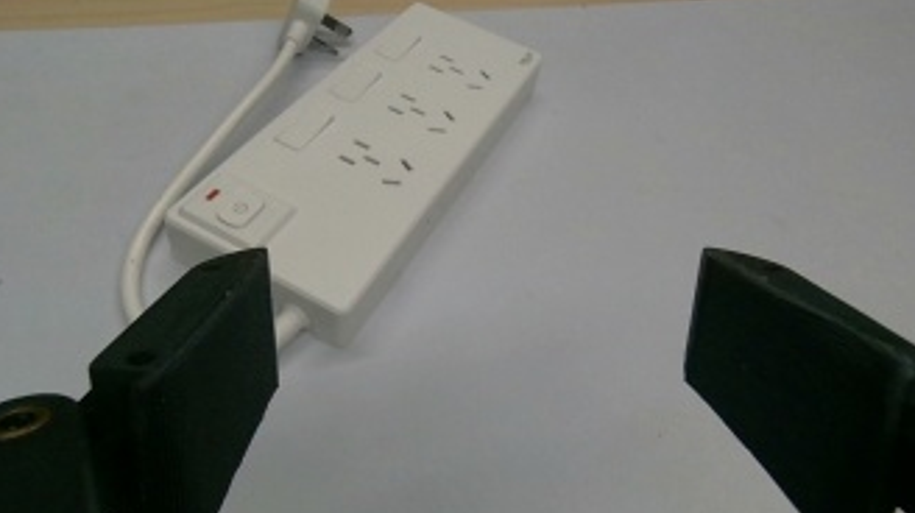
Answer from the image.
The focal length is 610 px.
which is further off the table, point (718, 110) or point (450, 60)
Point (450, 60)

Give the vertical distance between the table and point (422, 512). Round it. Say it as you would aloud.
Zero centimetres

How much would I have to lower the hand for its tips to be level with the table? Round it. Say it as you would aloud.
Twelve centimetres

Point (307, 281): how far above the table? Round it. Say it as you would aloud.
Two centimetres

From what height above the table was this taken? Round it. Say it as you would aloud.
Twenty-one centimetres

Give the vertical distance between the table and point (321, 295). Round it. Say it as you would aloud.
Two centimetres

